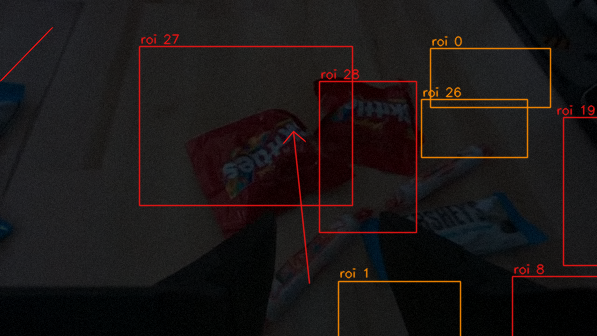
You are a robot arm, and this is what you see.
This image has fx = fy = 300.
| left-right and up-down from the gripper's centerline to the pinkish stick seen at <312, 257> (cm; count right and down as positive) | [-0.5, +3.3] |
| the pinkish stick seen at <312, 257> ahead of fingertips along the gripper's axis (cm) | 2.6 |
